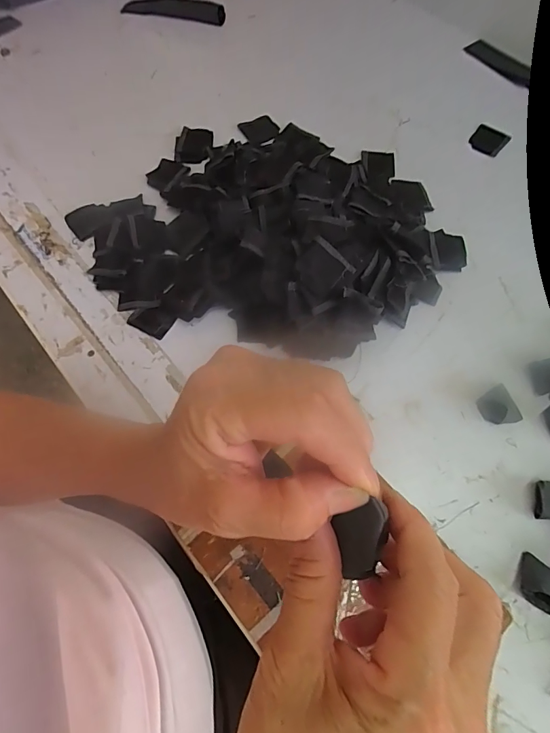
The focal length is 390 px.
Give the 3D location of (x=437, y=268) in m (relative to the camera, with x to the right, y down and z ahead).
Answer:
(0.202, -0.122, 0.491)

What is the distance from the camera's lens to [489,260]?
1.649 feet

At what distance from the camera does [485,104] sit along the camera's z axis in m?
0.62

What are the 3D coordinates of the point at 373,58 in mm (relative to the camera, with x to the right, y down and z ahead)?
(207, -650, 833)

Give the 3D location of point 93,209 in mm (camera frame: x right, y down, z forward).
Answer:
(-246, -212, 533)

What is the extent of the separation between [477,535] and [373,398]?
0.16 meters

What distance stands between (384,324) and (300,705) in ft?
1.27

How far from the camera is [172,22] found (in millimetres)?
729

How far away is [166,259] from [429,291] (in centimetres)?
32.2

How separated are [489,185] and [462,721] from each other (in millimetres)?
615

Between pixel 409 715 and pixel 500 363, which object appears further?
pixel 500 363

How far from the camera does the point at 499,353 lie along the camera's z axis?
45.0 centimetres

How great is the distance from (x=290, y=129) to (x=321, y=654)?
2.125ft

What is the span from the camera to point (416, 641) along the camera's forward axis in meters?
0.12

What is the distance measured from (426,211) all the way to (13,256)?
541 mm

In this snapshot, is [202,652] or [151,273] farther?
[151,273]

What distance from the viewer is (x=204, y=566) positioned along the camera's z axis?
350mm

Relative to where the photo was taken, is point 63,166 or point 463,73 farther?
point 463,73

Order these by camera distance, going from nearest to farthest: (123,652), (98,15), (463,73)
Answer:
(123,652)
(463,73)
(98,15)

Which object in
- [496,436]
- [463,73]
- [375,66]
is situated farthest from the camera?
[375,66]

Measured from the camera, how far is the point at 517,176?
22.09 inches

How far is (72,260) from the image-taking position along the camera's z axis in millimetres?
497

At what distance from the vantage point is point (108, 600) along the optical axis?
0.27 m
